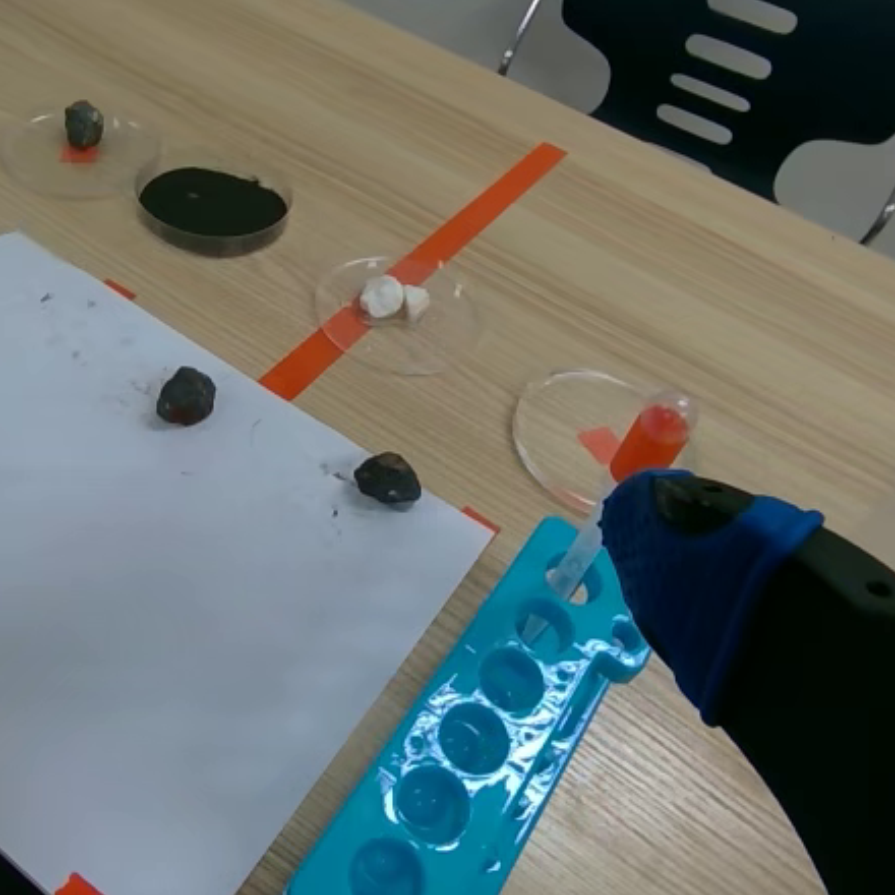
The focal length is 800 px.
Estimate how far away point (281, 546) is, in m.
0.332
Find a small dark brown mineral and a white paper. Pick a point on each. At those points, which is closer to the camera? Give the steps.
Small dark brown mineral: pixel (188, 397), depth: about 35.3 cm
White paper: pixel (188, 611), depth: about 30.8 cm
Depths: 30.8 < 35.3
Closer to the camera: white paper
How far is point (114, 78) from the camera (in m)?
0.532
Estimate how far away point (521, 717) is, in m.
0.228
